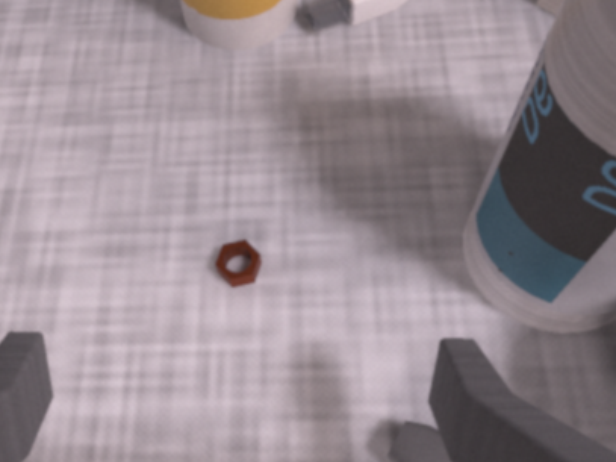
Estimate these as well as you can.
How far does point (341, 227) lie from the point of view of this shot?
From the lens, point (341, 227) is about 215mm away.

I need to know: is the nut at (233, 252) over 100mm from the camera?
Yes.

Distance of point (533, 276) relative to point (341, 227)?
Point (533, 276) lies at a distance from point (341, 227) of about 64mm.

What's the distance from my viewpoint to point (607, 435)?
Point (607, 435) appears at a camera distance of 182mm.

